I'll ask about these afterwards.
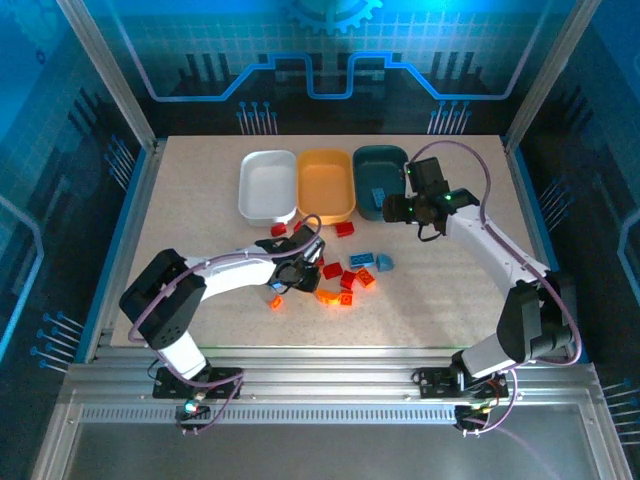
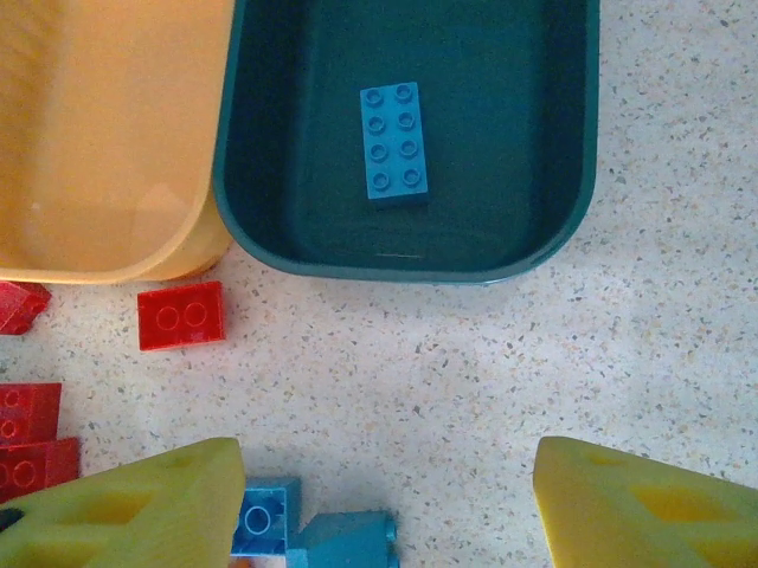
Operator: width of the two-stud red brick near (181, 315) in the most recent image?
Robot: 3 centimetres.
